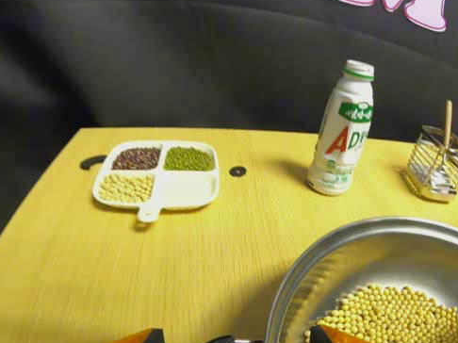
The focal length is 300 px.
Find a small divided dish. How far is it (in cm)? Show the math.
Position in the image: (181, 187)
Edge pixels: (94, 181), (219, 181)
Span in the image = 219 − 94 = 125 px
Real span ≈ 15.9 cm
Depth = focal length × real span / span in the image = 300 × 15.9 / 125 = 38.2 cm
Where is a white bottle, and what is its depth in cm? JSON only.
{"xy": [349, 106], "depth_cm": 32.6}
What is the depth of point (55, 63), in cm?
43.0
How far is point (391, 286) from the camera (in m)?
0.254
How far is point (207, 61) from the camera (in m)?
0.525
